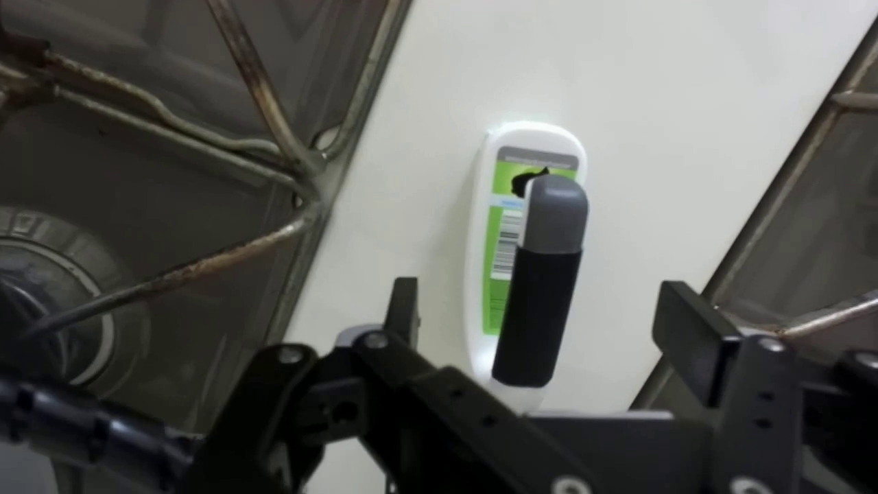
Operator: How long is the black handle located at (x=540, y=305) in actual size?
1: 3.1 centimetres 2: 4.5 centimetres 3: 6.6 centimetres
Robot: 3
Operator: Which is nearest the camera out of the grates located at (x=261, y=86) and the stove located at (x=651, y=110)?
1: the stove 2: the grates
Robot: 2
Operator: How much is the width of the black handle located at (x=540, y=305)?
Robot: 1.9 centimetres
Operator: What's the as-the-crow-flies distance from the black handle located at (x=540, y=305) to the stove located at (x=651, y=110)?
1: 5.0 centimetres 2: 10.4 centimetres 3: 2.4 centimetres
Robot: 2
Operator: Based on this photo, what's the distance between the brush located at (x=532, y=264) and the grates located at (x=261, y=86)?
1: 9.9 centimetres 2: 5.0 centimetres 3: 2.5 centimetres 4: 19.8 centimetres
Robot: 1
